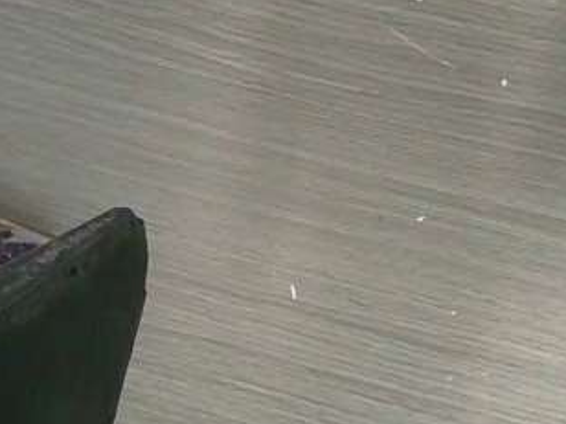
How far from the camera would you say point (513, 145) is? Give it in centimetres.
34.9 centimetres
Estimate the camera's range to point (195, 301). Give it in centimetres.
39.5 centimetres
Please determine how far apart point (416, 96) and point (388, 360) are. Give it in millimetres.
123 millimetres
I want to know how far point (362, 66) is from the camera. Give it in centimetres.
36.5 centimetres
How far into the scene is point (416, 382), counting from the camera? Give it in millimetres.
369 millimetres
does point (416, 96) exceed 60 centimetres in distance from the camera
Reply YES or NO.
NO
